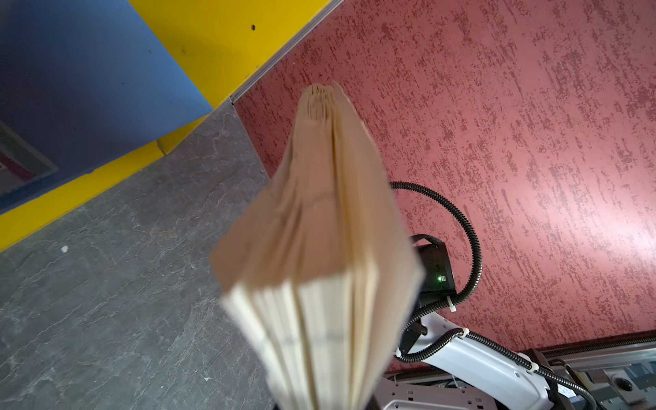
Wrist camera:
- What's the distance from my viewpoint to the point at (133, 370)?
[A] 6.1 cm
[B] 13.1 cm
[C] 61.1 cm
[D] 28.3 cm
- D
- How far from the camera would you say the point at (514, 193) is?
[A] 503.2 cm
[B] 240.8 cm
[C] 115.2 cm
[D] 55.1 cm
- D
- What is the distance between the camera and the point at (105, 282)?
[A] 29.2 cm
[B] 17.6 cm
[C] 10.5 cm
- A
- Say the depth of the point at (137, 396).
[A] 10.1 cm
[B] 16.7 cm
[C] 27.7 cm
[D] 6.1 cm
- C
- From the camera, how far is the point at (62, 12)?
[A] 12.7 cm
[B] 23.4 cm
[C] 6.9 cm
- B
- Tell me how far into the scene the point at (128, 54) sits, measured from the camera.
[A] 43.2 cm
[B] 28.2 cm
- B
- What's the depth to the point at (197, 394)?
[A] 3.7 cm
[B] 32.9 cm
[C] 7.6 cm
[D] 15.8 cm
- B
